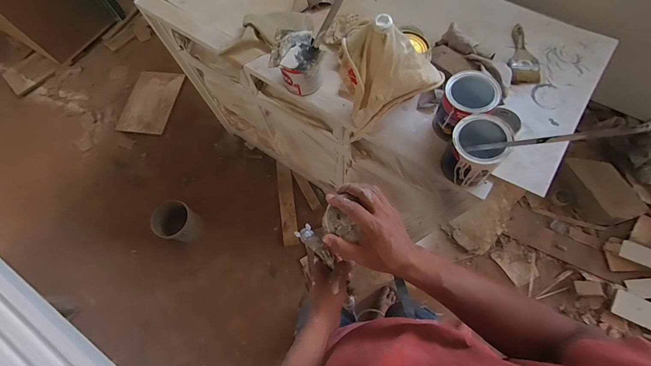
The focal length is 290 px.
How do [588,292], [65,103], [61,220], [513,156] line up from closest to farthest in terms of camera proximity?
[513,156]
[588,292]
[61,220]
[65,103]

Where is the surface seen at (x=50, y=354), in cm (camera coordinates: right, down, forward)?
(-62.0, 38.7, 65.3)

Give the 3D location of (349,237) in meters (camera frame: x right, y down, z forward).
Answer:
(0.034, 0.077, 0.408)

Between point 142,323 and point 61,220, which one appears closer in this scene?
point 142,323

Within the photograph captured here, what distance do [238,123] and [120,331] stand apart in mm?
1168

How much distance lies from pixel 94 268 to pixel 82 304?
7.59 inches

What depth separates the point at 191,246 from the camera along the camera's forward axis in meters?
1.467

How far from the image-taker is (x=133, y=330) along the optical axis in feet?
4.609

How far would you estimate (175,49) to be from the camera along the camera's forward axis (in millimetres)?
1116

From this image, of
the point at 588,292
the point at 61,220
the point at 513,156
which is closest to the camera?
the point at 513,156

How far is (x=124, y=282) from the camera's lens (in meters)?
1.474

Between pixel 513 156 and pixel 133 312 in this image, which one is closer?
pixel 513 156

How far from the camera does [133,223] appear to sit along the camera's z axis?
5.351 ft

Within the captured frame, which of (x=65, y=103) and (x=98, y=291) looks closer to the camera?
(x=98, y=291)

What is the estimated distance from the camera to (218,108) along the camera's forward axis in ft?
4.854

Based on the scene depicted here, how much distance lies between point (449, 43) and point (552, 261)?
1273 millimetres

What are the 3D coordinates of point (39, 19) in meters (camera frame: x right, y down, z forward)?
(-1.847, -1.057, 1.870)

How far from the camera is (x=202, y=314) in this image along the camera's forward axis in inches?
56.12

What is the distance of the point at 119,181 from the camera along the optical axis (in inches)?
68.30

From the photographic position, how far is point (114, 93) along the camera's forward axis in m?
1.914

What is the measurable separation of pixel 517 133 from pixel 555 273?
1.124 meters

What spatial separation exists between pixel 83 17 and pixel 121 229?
161.1 centimetres

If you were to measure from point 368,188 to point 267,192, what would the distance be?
127.4 centimetres
